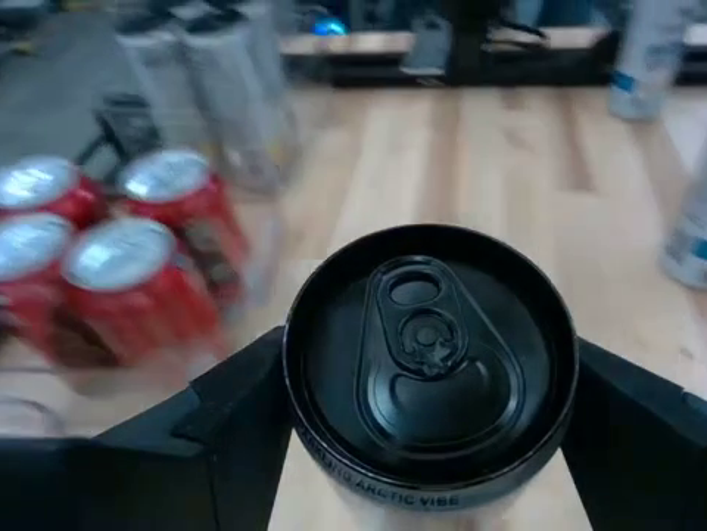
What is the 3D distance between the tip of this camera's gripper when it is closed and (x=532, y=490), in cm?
21.4

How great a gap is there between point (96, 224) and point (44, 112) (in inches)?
115.66

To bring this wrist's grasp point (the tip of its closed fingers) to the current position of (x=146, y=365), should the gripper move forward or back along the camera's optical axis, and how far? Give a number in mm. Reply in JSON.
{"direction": "forward", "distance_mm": 172}

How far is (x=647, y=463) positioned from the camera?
6.7 centimetres

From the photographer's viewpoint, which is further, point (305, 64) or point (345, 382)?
point (305, 64)

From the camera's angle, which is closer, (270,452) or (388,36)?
(270,452)

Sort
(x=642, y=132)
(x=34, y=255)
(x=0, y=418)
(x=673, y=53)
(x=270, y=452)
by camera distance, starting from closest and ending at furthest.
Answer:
(x=270, y=452)
(x=34, y=255)
(x=0, y=418)
(x=673, y=53)
(x=642, y=132)

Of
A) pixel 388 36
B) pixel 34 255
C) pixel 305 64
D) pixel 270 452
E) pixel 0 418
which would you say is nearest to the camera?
pixel 270 452

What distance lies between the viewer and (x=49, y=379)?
0.370 meters

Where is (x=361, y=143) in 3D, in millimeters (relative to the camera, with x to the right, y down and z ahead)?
(10, -139, 549)

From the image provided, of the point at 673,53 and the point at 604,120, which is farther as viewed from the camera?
the point at 604,120

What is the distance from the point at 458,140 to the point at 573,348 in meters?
0.479

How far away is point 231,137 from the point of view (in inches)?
18.16

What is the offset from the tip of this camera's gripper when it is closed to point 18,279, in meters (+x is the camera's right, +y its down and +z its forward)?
(-0.196, -0.012, 0.156)

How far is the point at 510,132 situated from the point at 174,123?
35.4 cm

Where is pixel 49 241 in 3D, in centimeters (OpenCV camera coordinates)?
(-17.3, -1.4, 27.9)

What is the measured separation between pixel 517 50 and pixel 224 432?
67.6 centimetres

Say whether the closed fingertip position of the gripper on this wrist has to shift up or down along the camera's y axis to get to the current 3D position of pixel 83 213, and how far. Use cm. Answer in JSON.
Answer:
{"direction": "up", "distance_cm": 5.5}

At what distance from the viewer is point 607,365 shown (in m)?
0.083

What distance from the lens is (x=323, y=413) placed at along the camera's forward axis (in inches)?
3.37

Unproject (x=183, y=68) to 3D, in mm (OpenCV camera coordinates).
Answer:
(-150, -174, 430)

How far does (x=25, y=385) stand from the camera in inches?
14.50

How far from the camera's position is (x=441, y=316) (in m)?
0.090

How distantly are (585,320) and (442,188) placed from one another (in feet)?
0.637

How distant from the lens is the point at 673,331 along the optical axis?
32.8 centimetres

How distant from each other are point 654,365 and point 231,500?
1.086 ft

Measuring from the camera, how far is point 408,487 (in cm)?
7.3
